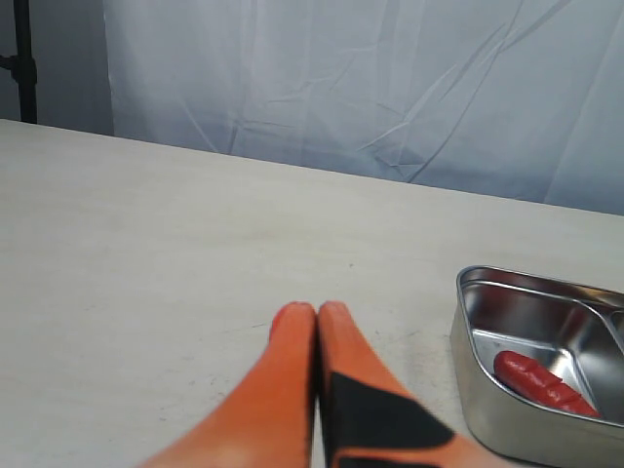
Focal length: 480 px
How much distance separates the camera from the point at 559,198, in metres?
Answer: Somewhere near 0.781 metres.
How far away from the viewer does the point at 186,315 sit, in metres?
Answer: About 0.393 metres.
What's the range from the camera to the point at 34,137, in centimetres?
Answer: Maybe 62.7 centimetres.
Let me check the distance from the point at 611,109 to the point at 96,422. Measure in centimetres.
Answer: My estimate is 75.6 centimetres.
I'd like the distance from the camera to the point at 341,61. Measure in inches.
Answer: 27.1 inches.
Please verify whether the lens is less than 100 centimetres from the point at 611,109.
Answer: Yep.
